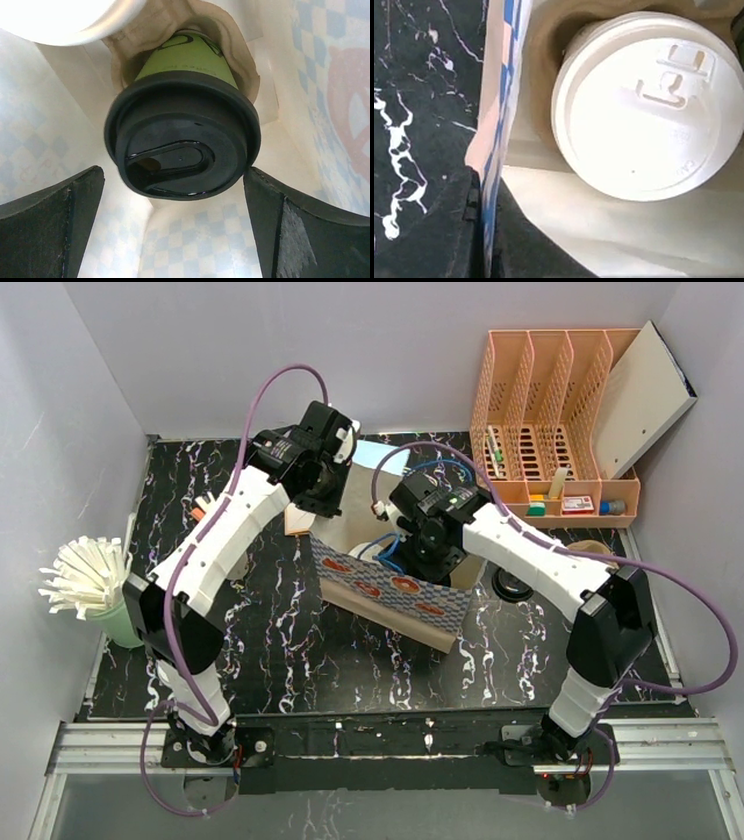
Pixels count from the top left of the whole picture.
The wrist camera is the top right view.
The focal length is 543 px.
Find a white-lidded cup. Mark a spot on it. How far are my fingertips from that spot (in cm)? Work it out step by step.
Where the fingertips would meet: at (479, 180), depth ≈ 14.9 cm
White-lidded cup: at (649, 104), depth ≈ 24.4 cm
Forward = object depth − fingertip depth = 24.4 − 14.9 = 9.5 cm
Right of the fingertips ≈ 7.5 cm
Down from the fingertips ≈ -2.3 cm
Distance = √(forward² + right² + down²) = √(9.5² + 7.5² + (-2.3)²) = 12.3 cm
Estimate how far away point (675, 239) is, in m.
0.284
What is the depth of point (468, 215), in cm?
10.6
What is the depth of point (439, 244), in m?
0.090
